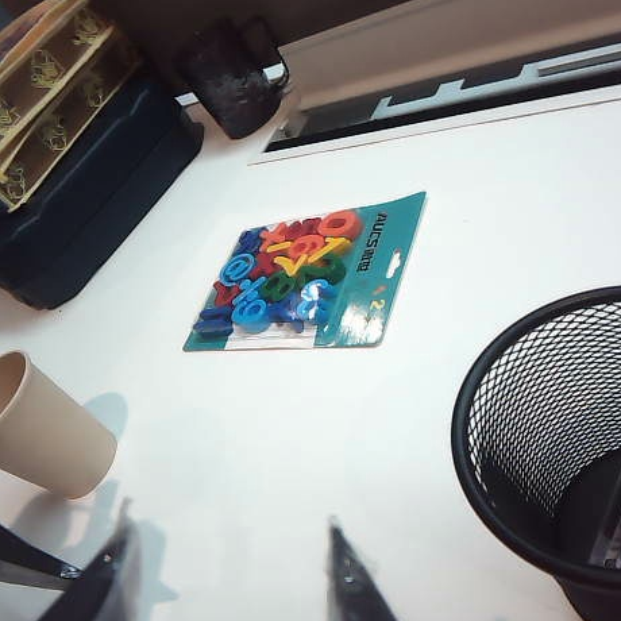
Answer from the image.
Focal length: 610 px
Sweeping a vertical line from the image's left edge toward its right, would it reach the paper cup before the toy card at column 308, row 282? Yes.
Sweeping the gripper from the image's left edge toward its right edge, which object does it meet first, the paper cup or the toy card at column 308, row 282? The paper cup.
If you read the photo like a line of Hebrew text, does the pen container at column 551, row 401 come before or after the middle? Before.
